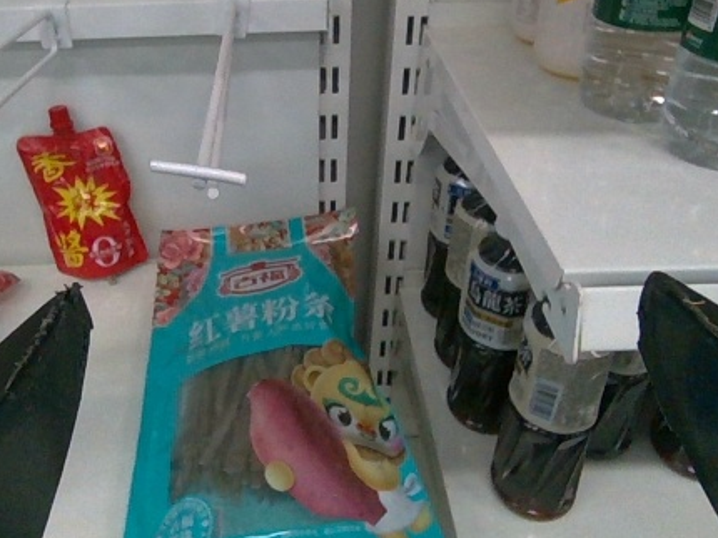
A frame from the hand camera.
<question>Edge to edge, how wide is the red pouch? [centimetres] No need to be exact. Answer in a sentence.</question>
<answer>In reality, the red pouch is 9 cm wide.</answer>
<question>Given the teal noodle packet and the red pouch, return the one farther from the camera. Answer in a sentence.</question>
<answer>Of the teal noodle packet and the red pouch, the one with the larger depth is the red pouch.</answer>
